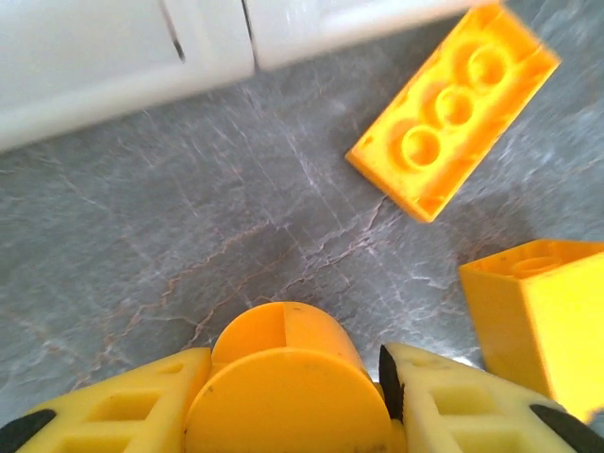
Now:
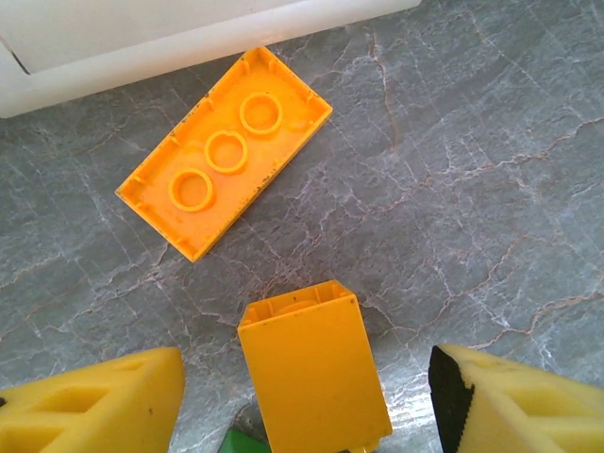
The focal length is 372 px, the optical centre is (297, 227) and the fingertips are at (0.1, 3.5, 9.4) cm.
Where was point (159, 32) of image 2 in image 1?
out of view
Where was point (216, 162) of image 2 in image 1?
[445, 119]
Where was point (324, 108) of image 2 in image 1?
[551, 61]
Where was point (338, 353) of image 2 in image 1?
out of view
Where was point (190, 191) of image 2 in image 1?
[416, 149]
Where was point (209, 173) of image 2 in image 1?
[440, 129]
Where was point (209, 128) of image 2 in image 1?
[437, 84]
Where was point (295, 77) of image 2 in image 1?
[523, 31]
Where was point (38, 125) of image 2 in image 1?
[241, 86]
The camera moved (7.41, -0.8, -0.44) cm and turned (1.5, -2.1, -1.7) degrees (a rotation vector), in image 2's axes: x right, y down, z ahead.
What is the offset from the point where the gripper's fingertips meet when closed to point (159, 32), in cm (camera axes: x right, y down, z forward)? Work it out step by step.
In image 1: out of view, so can't triangulate
Estimated depth ≈ 8.9 cm
Right of the camera = (x - centre x) × depth / focal length = (159 - 297) × 8.9 / 372 = -3.3 cm
Down from the camera = (y - centre y) × depth / focal length = (32 - 227) × 8.9 / 372 = -4.7 cm
Offset = (right, down, depth) - fingertips = (-3.3, -4.7, 8.9) - (0.1, 3.5, 9.4) = (-3.4, -8.2, -0.5) cm
Between the fingers? no
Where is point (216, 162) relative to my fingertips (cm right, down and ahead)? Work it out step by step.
In image 1: (445, 119)
Lens distortion: small
With the camera's turn undone = (445, 119) rotated by (-1.5, 2.1, 1.7) degrees = (463, 133)
Disparity in x = 463 - 216 = 247 px
Pixels from centre = 463 - 297 = 166 px
Depth = (focal length × move right - pixels from centre × move ahead) / disparity = (372 × 7.41 - 166 × (-0.44)) / 247 = (2756.52 - (-73.04)) / 247 = 2829.56 / 247 = 11.5 cm
Right of the camera = (x - centre x) × depth / focal length = (216 - 297) × 11.5 / 372 = -2.5 cm
Down from the camera = (y - centre y) × depth / focal length = (162 - 227) × 11.5 / 372 = -2.0 cm
Offset = (right, down, depth) - fingertips = (-2.5, -2.0, 11.5) - (0.1, 3.5, 9.4) = (-2.6, -5.5, 2.1) cm
Between the fingers? no
